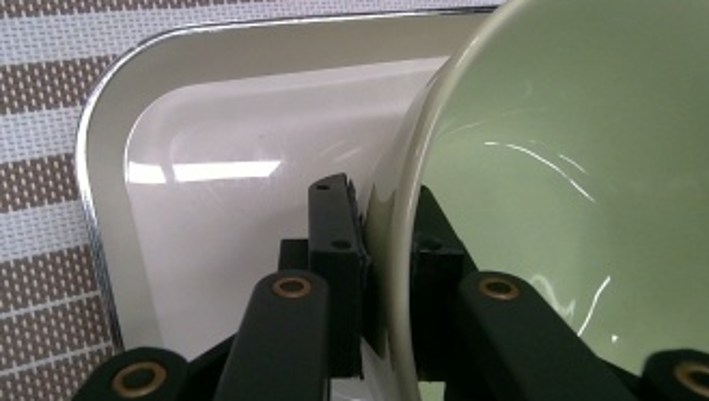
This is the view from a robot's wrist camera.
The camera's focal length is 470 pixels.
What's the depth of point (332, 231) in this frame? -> 8.4 cm
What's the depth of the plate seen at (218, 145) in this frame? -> 11.9 cm
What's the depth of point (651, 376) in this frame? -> 6.1 cm
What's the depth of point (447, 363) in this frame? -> 8.0 cm
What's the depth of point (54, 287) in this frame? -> 10.4 cm
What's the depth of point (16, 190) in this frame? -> 10.2 cm
